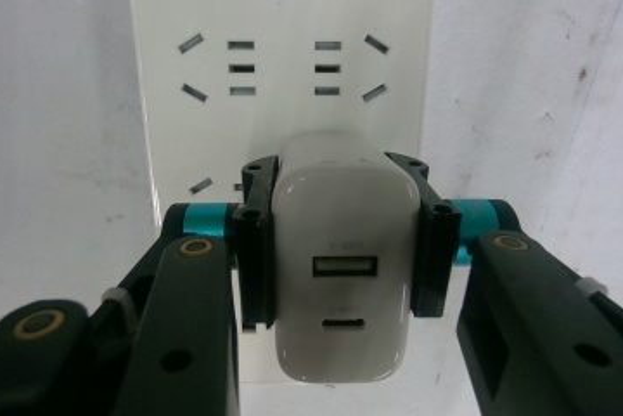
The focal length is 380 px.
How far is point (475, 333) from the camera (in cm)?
7.6
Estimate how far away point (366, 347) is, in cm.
9.4
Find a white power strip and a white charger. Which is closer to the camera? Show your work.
White power strip: pixel (267, 71), depth ~ 11.0 cm
White charger: pixel (345, 207), depth ~ 8.3 cm
Compare the depths: 8.3 < 11.0
Closer to the camera: white charger
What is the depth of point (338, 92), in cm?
11.2
